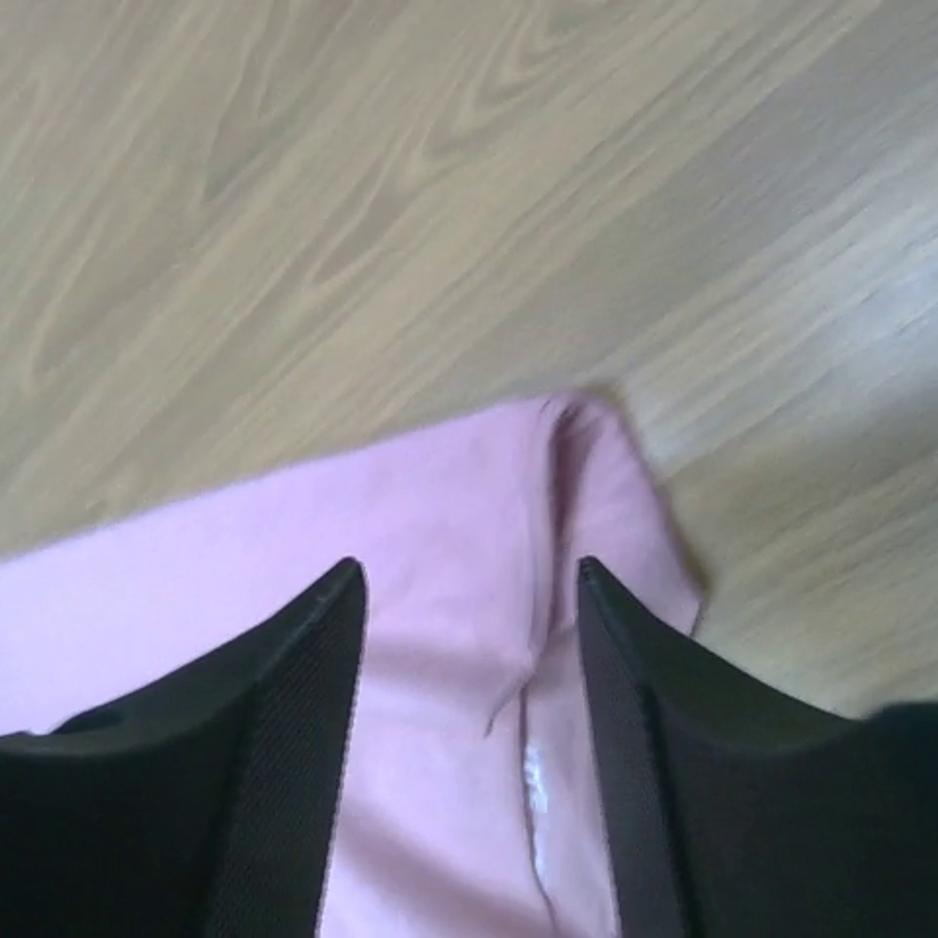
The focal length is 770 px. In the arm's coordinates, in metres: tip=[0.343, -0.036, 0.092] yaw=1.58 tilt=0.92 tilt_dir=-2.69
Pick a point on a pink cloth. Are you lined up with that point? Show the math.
Pink cloth: at (468, 825)
Where the gripper would land if lowered vertically: (617, 522)
Gap right in the picture: about -0.053 m
Gap up in the picture: about -0.106 m
Picture right, in the arm's axes = (cos(yaw), sin(yaw)) = (cos(1.58), sin(1.58)) = (-0.009, 1.000)
Picture up, in the arm's axes = (-sin(yaw), cos(yaw)) = (-1.000, -0.009)
Move = gap right * picture right + gap up * picture up = -0.053 * (-0.009, 1.000) + (-0.106) * (-1.000, -0.009) = (0.106, -0.052) m
New position = tip + move = (0.343, -0.036) + (0.106, -0.052) = (0.449, -0.088) m
Length of the move = sqrt(0.106^2 + (-0.052)^2) = 0.118 m
Lined up (within 0.02 m)? 0.118 >= 0.02, so no
